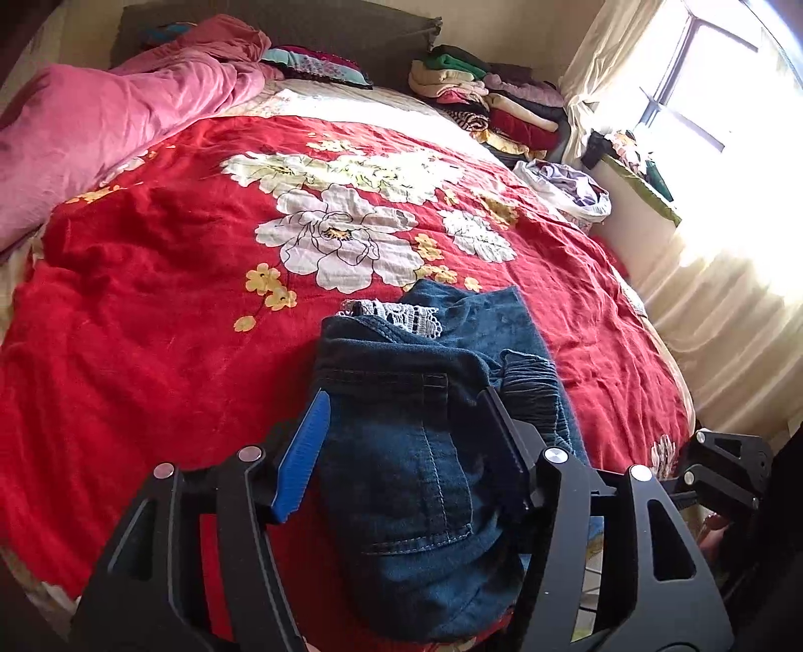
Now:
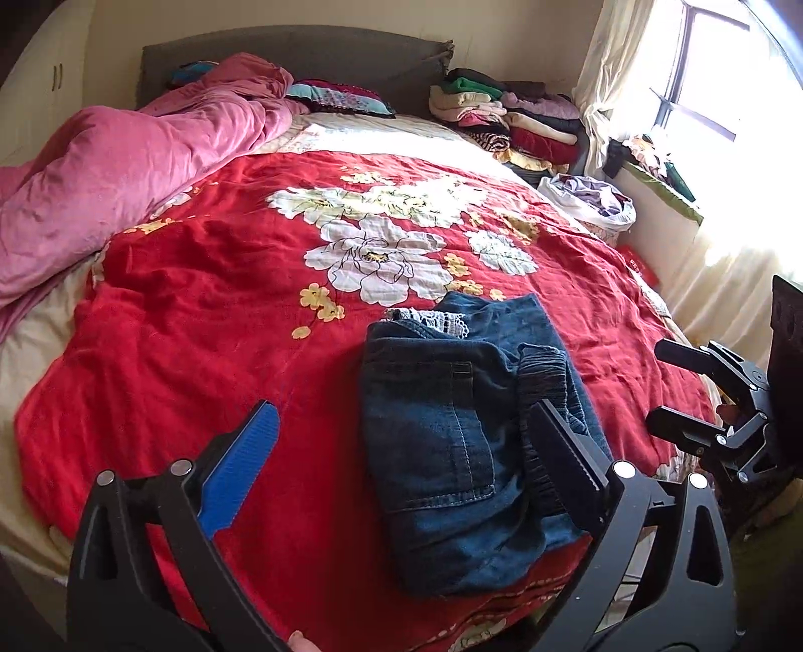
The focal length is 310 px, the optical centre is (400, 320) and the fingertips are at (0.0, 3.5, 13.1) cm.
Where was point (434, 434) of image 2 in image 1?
[402, 466]
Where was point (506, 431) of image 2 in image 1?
[485, 460]
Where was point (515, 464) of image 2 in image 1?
[496, 499]
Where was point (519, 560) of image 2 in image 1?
[497, 604]
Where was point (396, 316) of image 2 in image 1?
[357, 311]
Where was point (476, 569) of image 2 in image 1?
[451, 617]
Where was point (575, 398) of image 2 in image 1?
[561, 414]
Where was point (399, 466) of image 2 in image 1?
[361, 504]
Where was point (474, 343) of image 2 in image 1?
[451, 350]
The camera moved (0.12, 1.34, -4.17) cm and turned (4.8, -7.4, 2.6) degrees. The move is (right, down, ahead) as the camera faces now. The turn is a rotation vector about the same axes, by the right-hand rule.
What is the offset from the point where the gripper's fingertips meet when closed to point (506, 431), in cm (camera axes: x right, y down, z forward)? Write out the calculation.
Match in image 1: (485, 460)
Lens distortion: large, but it mostly cancels out here
Without the rotation = (485, 460) rotated by (-4.8, 7.4, -2.6) degrees = (542, 495)
Disparity in y = 495 - 431 = 64 px
Pixels from centre = 495 - 320 = 175 px
Depth = (focal length · move down - pixels from centre · move ahead) / disparity = (310 · 1.34 - 175 · (-4.17)) / 64 = (415.4 - (-729.75)) / 64 = 1145.15 / 64 = 17.9 cm
Right of the camera ≈ 6.6 cm
Down from the camera ≈ 7.0 cm
Offset = (right, down, depth) - fingertips = (6.6, 7.0, 17.9) - (0.0, 3.5, 13.1) = (6.6, 3.5, 4.8) cm
Would the fingertips close on that exact spot? no
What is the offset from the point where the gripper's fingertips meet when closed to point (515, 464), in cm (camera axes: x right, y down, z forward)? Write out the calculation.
Match in image 1: (496, 499)
Lens distortion: too large to triangulate
Depth ≈ 15.5 cm
Right of the camera ≈ 6.6 cm
Down from the camera ≈ 8.2 cm
Offset = (right, down, depth) - fingertips = (6.6, 8.2, 15.5) - (0.0, 3.5, 13.1) = (6.6, 4.7, 2.4) cm
Would the fingertips close on that exact spot? no
